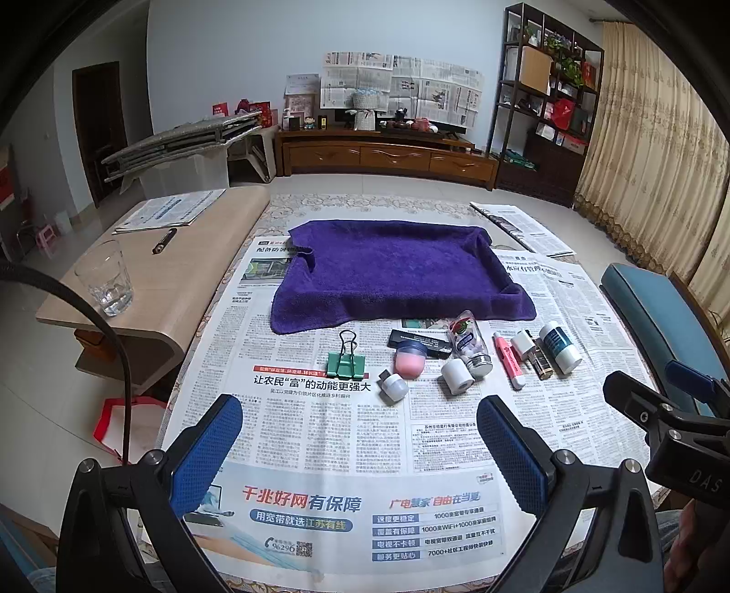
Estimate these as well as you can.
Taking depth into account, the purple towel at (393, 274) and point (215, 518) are 16 inches apart.
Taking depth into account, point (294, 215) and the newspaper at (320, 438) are 19 inches apart.
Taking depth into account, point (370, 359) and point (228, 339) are 7 inches apart.
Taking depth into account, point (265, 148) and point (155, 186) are 35 inches apart.
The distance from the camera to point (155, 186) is 48 inches.
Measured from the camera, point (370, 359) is 13 inches away.
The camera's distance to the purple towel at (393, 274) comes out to 17 inches.
